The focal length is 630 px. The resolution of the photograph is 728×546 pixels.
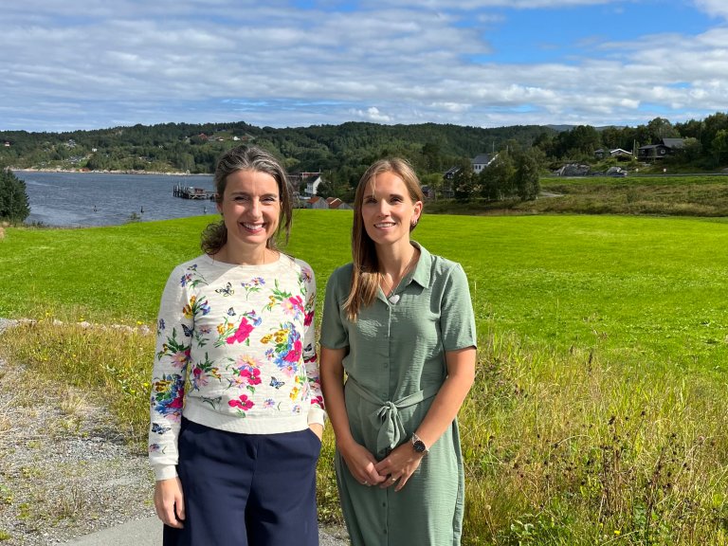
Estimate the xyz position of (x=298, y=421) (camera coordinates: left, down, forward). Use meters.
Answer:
(0.24, 0.55, 2.32)

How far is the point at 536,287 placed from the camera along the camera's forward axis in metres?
17.6

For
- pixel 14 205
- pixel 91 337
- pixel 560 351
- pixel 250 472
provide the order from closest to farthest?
pixel 250 472
pixel 91 337
pixel 560 351
pixel 14 205

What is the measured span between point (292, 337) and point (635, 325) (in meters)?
11.7

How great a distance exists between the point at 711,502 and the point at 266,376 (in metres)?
2.55

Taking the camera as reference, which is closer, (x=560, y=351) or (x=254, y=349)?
(x=254, y=349)

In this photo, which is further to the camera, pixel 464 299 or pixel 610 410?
pixel 610 410

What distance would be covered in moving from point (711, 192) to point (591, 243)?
2914 cm

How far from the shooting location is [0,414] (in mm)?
5383

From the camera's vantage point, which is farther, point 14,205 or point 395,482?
point 14,205

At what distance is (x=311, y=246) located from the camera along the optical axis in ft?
88.7

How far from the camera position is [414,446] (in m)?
2.31

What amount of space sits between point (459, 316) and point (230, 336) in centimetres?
84

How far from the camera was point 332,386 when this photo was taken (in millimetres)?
2520

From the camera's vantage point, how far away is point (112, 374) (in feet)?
20.6

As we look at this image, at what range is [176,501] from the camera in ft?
7.04

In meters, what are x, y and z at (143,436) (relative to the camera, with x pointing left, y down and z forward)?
(1.72, 1.27, 4.90)

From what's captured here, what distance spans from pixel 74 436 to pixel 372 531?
3.44 meters

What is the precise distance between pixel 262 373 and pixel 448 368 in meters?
0.70

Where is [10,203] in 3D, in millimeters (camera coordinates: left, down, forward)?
(34762, -6859, 61875)

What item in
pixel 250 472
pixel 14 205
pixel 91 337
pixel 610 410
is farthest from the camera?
pixel 14 205

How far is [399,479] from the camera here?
2.37 metres

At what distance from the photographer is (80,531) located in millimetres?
3564
